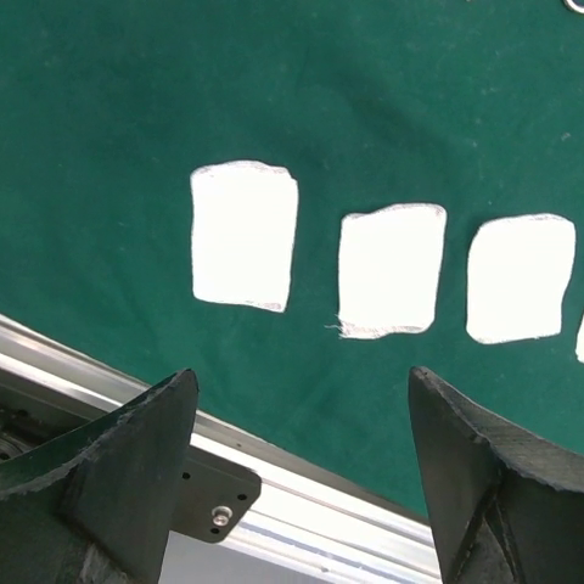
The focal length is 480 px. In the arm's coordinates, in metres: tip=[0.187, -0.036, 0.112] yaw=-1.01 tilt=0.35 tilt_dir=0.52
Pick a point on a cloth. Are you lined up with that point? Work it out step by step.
Cloth: at (243, 236)
Spot straight below the gripper: (307, 252)
Error right in the image ≈ -0.031 m
Error up in the image ≈ 0.009 m
Image right, in the arm's axes = (cos(yaw), sin(yaw)) = (cos(-1.01), sin(-1.01)) = (0.532, -0.847)
Image up, in the arm's axes = (-sin(yaw), cos(yaw)) = (0.847, 0.532)
Move = error right × image right + error up × image up = -0.031 × (0.532, -0.847) + 0.009 × (0.847, 0.532) = (-0.009, 0.031) m
Target = tip + move = (0.187, -0.036) + (-0.009, 0.031) = (0.178, -0.005) m
Distance to move = √((-0.009)² + 0.031²) = 0.032 m
Lined up (within 0.02 m)? 0.032 ≥ 0.02, so no
